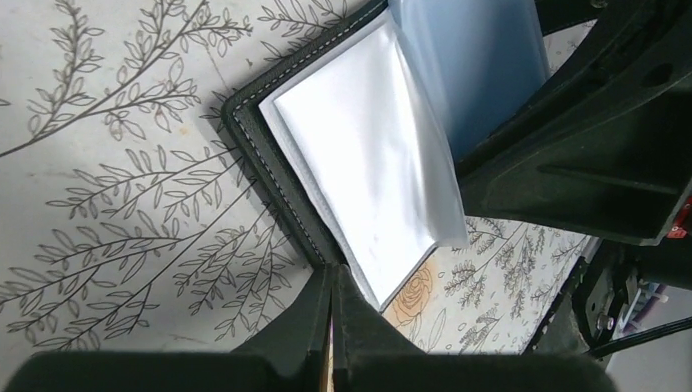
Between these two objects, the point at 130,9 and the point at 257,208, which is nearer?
the point at 130,9

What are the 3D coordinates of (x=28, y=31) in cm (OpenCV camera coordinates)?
(-7.2, -3.7, 9.7)

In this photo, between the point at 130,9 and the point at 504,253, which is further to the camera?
the point at 504,253

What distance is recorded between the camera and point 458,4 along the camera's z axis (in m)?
0.18

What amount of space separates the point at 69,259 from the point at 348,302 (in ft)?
0.23

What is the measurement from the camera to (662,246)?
0.32 m

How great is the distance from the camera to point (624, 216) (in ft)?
0.56

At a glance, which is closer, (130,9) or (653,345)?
(130,9)

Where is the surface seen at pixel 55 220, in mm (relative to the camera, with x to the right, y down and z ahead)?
(-71, 6, 103)

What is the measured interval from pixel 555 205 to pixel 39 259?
0.17 metres

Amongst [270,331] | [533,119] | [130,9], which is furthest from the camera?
[533,119]

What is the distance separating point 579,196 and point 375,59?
98 mm

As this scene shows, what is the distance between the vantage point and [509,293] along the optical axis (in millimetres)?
248

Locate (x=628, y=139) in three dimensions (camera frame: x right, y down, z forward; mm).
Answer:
(104, -21, 159)

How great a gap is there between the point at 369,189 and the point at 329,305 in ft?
0.19

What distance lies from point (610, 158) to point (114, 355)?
0.18m

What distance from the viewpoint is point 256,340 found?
0.269 feet

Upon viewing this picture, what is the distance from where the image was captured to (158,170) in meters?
0.12

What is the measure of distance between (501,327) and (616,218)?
103mm

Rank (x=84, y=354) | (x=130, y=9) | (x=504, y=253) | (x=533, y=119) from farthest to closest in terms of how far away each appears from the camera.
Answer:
(x=504, y=253) → (x=533, y=119) → (x=130, y=9) → (x=84, y=354)

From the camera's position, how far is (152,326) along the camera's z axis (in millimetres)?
119

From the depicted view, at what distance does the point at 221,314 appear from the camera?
5.24 inches

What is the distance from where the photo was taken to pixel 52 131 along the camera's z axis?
10.1cm
